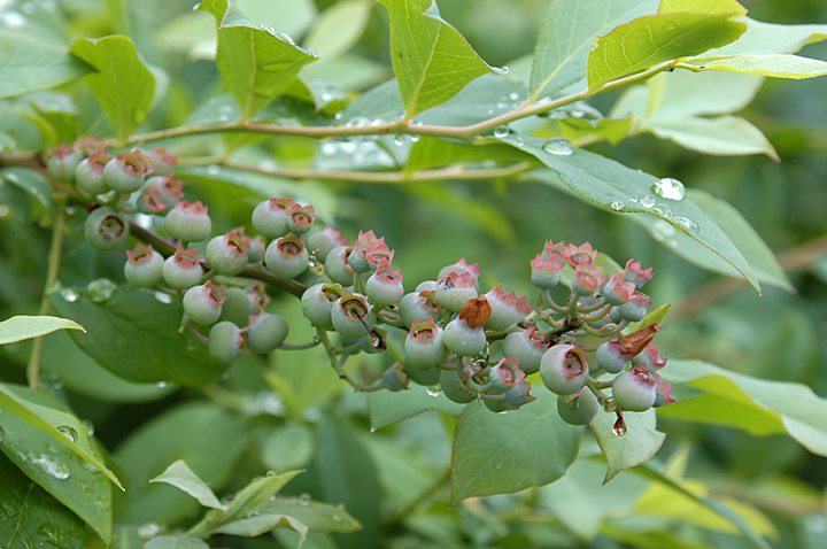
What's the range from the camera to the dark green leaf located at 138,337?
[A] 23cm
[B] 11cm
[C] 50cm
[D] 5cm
A
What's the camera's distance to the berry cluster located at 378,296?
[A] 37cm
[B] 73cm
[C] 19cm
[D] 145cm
C
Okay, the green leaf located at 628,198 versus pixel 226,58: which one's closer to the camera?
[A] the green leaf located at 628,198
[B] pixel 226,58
A
